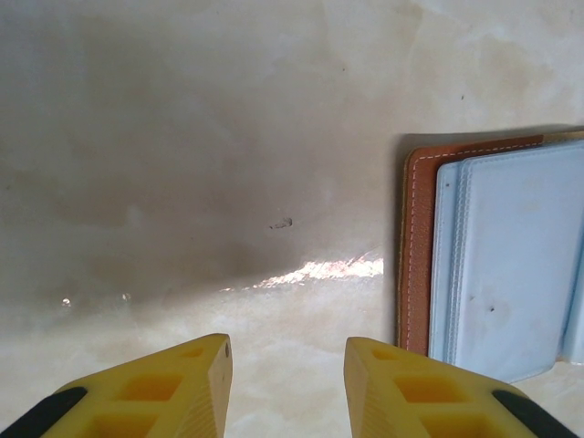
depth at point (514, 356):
14.5 cm
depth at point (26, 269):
9.8 cm
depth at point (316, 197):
11.5 cm
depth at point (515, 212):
12.4 cm
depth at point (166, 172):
10.1 cm
